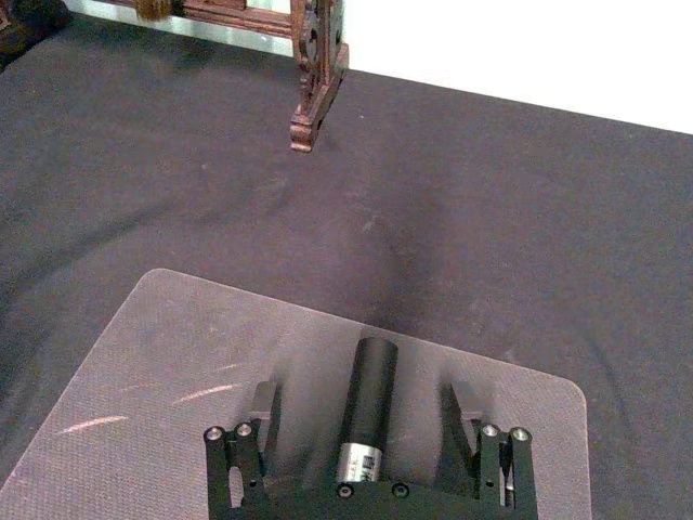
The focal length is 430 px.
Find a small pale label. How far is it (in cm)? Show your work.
Location: (360, 465)
Edges: (339, 462), (378, 467)
Span in the image = √((378 − 339)² + (467 − 462)²) = 39 px
Real span ≈ 1.6 cm
Depth = focal length × real span ÷ span in the image = 430 × 1.6 ÷ 39 = 17.6 cm
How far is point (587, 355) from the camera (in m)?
0.210
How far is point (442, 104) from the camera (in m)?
0.311
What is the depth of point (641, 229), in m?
0.251
